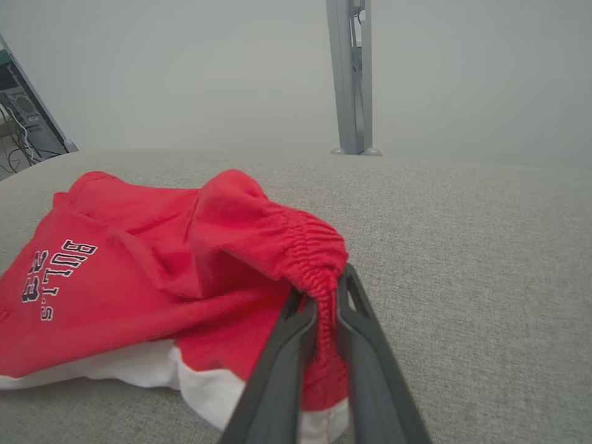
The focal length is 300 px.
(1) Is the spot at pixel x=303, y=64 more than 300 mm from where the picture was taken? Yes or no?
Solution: Yes.
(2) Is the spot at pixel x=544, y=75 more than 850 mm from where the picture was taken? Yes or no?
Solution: No.
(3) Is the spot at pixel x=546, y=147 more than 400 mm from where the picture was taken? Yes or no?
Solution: Yes.
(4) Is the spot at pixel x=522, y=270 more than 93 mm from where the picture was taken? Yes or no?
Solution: Yes.
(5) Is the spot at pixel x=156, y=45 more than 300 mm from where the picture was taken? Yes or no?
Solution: Yes.
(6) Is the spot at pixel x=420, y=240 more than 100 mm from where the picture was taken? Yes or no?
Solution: Yes.
